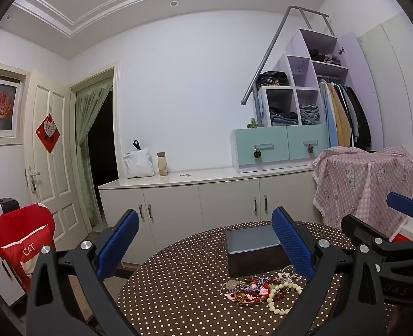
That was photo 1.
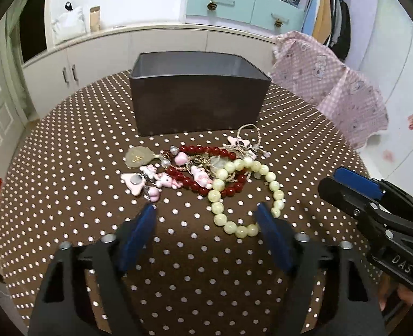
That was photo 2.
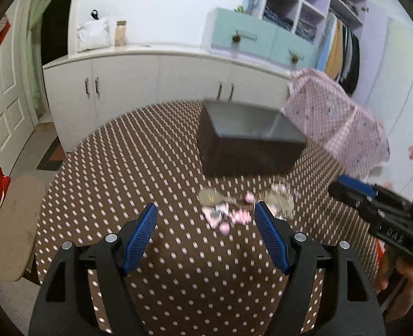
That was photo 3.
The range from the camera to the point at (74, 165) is 7 in.
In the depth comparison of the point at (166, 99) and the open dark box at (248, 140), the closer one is the open dark box at (248, 140).
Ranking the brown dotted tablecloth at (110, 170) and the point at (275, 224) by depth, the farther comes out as the brown dotted tablecloth at (110, 170).
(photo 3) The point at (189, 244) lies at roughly 6 in from the camera.
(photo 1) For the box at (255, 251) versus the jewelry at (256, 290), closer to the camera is the jewelry.
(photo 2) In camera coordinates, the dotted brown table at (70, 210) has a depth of 4 in.
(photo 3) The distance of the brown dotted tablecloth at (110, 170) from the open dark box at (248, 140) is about 7 in.
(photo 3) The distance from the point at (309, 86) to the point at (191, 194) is 39 in.
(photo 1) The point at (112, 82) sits 62 in from the camera.
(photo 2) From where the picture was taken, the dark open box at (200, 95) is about 6 in away.
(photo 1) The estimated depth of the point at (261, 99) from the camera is 42 in.
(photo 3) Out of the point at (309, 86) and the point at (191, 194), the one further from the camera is the point at (309, 86).
